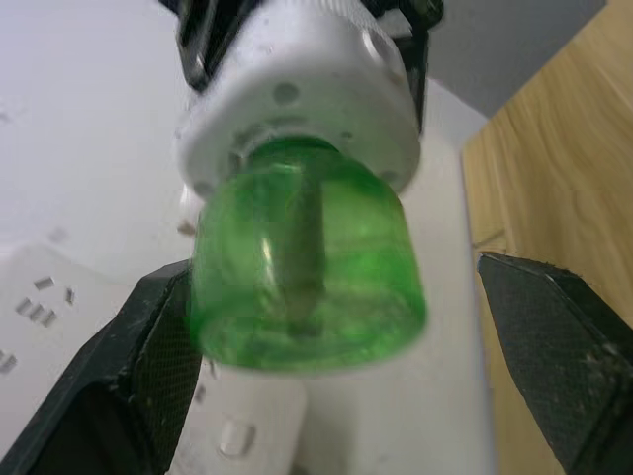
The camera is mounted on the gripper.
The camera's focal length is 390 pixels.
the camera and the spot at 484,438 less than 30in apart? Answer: Yes
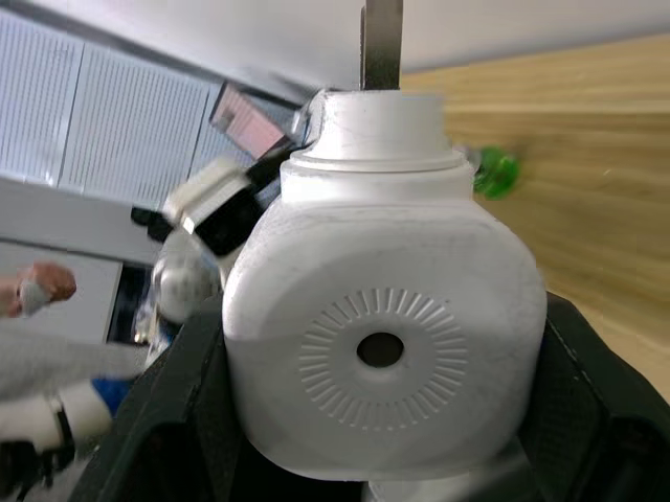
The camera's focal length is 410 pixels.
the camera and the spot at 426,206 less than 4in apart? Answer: Yes
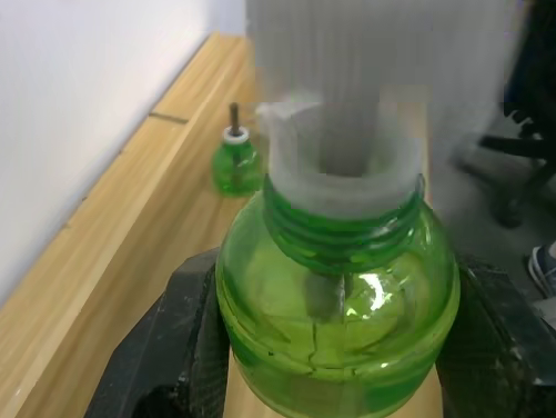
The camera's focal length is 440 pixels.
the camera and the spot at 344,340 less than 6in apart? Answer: Yes
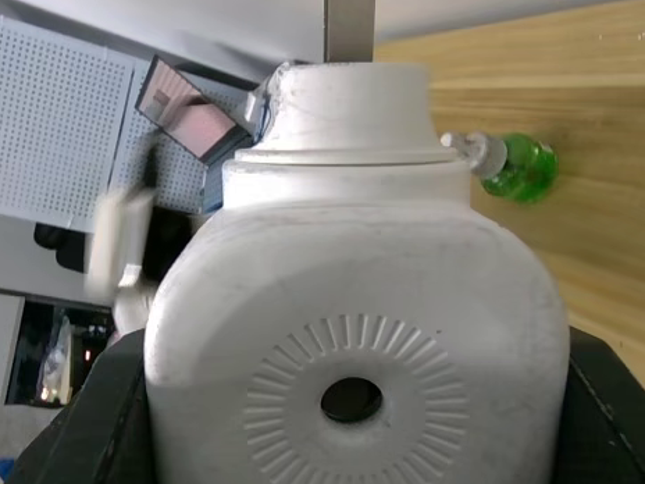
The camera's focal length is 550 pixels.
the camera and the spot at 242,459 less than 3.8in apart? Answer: Yes
